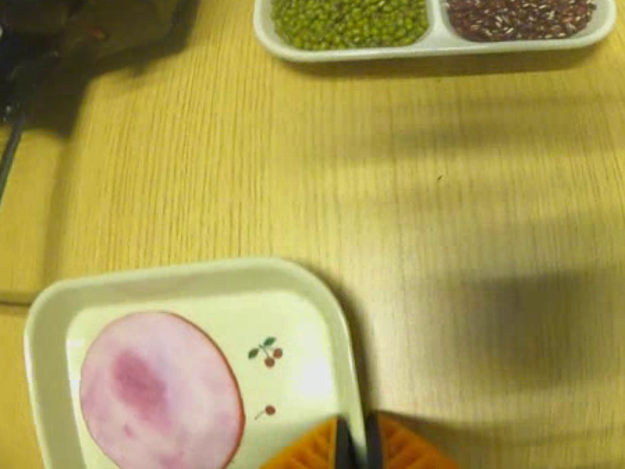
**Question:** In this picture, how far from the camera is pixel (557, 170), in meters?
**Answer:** Roughly 0.140 m.

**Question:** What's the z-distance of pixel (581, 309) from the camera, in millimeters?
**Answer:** 127 mm from the camera.

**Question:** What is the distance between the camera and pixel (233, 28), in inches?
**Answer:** Somewhere near 7.8 in.

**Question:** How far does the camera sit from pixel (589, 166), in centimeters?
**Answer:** That's 13.6 cm.

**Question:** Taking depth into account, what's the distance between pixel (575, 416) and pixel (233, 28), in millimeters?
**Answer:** Somewhere around 240 mm.

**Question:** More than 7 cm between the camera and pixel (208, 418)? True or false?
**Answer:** True.

